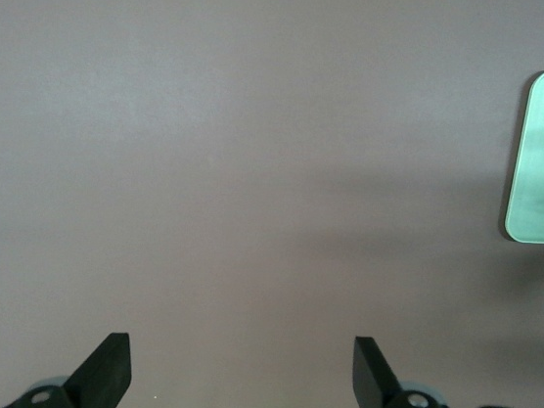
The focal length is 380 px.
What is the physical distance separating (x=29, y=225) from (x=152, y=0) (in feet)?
1.287

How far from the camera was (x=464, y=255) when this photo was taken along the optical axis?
0.620 metres

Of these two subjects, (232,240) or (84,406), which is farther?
(232,240)

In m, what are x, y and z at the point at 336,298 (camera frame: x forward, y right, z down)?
(0.627, 0.106, 0.158)

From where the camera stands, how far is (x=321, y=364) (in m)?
0.645

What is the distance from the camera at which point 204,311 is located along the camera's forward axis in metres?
0.625

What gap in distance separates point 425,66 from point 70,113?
53.4 centimetres

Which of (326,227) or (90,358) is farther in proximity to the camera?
(326,227)

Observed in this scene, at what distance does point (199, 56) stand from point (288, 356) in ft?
1.652

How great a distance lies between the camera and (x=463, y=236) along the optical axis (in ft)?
2.018

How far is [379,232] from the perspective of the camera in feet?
2.001

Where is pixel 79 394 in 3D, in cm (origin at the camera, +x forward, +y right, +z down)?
(11.2, -5.8, 5.8)

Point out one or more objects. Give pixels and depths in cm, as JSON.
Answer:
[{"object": "tray", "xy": [537, 172], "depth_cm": 59.6}]

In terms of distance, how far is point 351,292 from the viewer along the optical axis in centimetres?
62.5

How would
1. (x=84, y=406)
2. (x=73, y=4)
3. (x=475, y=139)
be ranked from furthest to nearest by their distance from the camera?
1. (x=475, y=139)
2. (x=73, y=4)
3. (x=84, y=406)

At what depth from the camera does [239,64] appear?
22.10 inches

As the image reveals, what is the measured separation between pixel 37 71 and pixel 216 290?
16.80 inches

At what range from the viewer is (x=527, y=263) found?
626mm
